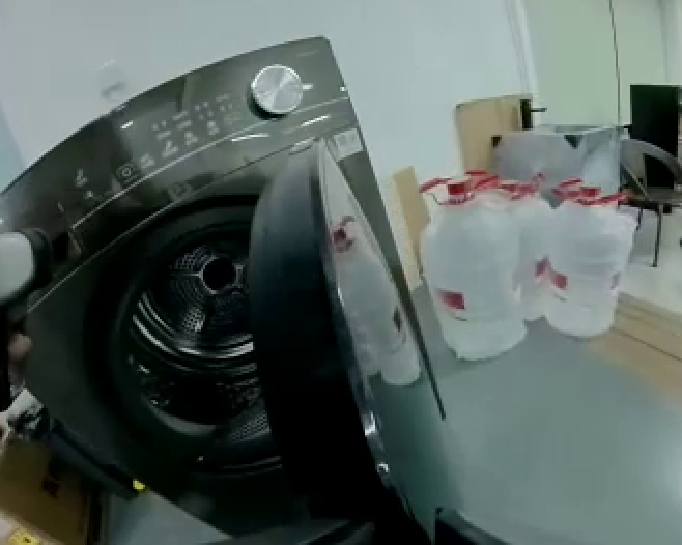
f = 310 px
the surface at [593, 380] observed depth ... 0.667 m
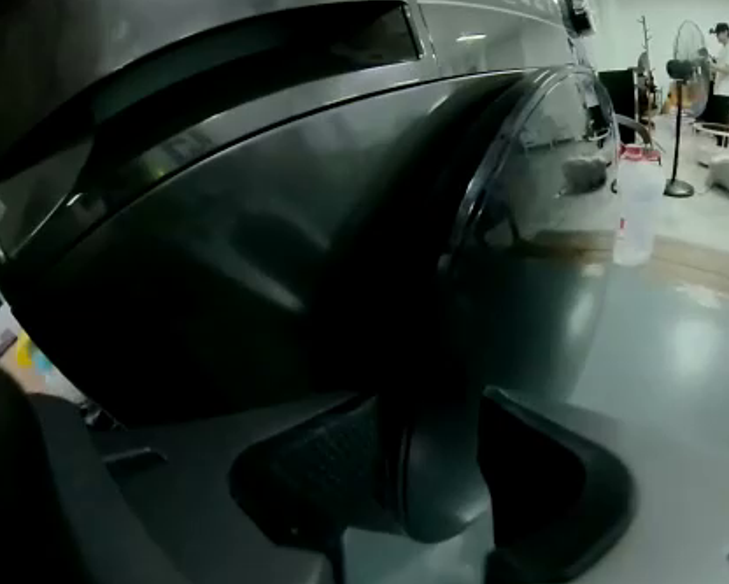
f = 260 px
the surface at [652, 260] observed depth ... 0.719 m
